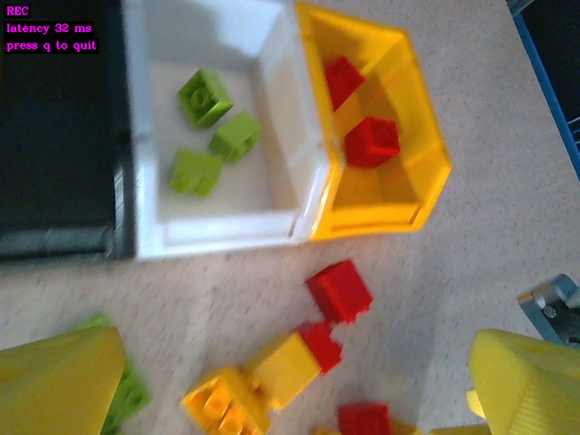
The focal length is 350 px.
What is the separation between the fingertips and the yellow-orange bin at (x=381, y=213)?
Approximately 217mm
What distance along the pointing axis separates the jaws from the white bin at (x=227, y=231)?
Approximately 139mm
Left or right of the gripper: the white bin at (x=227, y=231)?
Left
